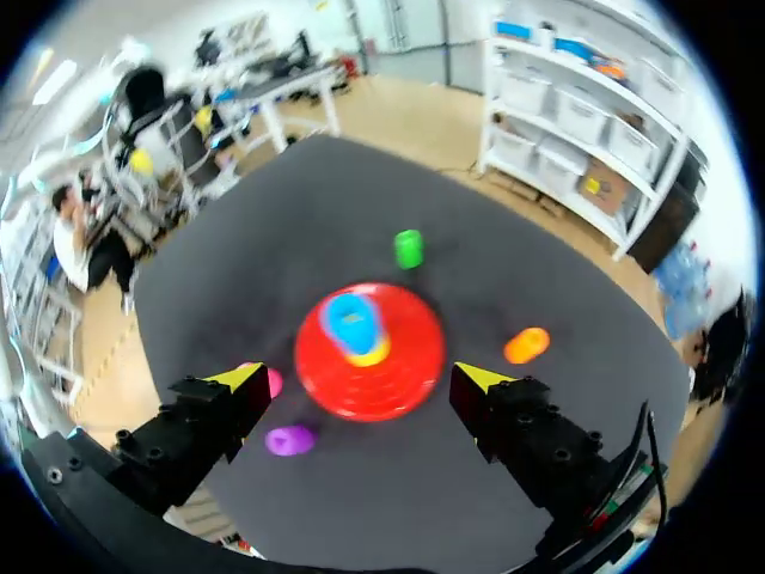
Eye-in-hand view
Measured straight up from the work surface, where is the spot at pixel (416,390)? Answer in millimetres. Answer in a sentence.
It's 24 millimetres up.

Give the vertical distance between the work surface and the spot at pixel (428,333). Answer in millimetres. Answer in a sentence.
It's 24 millimetres up.

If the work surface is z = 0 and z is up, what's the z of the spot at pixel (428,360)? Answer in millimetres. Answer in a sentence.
Its height is 24 millimetres.

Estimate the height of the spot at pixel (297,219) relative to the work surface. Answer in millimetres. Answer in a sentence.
It's 0 millimetres up.

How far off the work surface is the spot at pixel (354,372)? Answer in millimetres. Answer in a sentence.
Its height is 26 millimetres.

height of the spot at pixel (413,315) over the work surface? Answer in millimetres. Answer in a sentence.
Its height is 24 millimetres.

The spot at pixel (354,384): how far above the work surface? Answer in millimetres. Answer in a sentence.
Its height is 26 millimetres.

